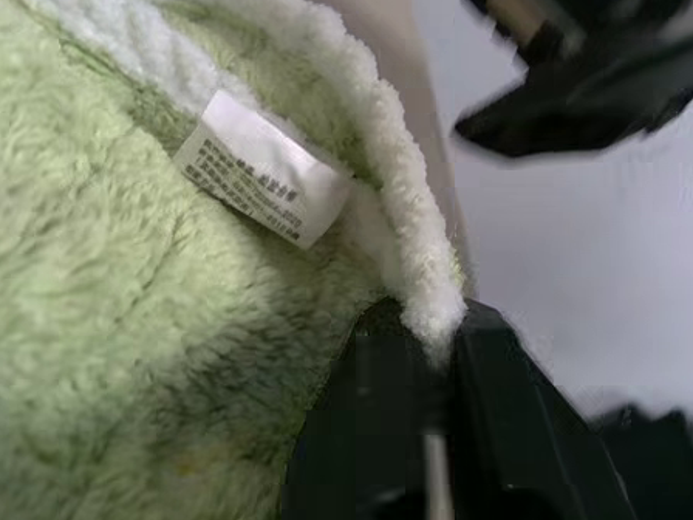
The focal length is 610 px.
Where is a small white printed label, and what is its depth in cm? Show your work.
Location: (262, 169)
Edges: (195, 128), (336, 218)
Size in pixels = sqrt((336 - 195)^2 + (218 - 128)^2) = 167 px
Actual size ≈ 2.5 cm
Depth = focal length * actual size / size in pixels = 610 * 2.5 / 167 = 9.1 cm
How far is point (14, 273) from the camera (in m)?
0.068
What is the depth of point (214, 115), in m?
0.090
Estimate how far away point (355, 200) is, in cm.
9.6
